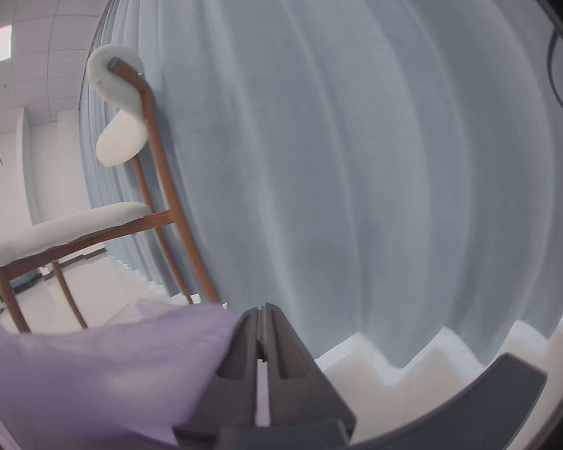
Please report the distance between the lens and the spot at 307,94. 20.8 centimetres
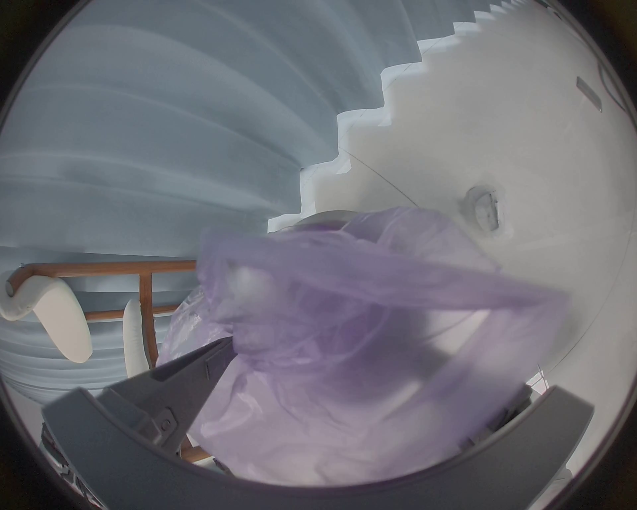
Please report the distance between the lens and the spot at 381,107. 33.3 centimetres
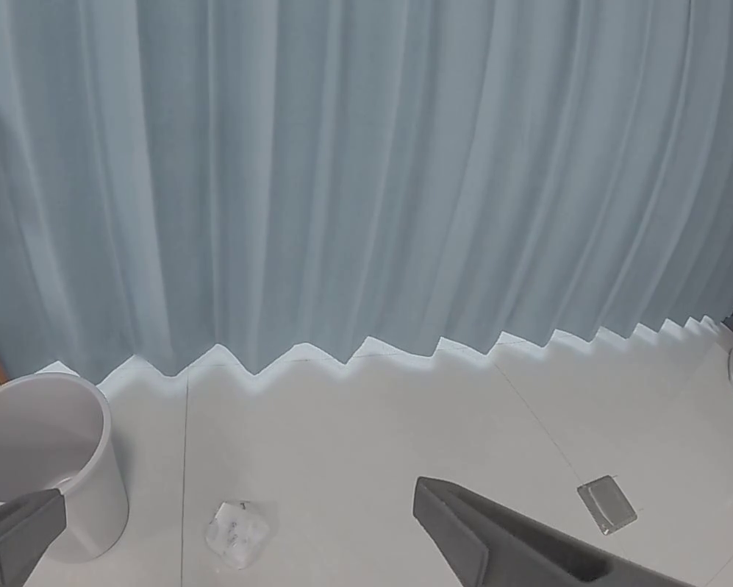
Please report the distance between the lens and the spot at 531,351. 102.7 centimetres
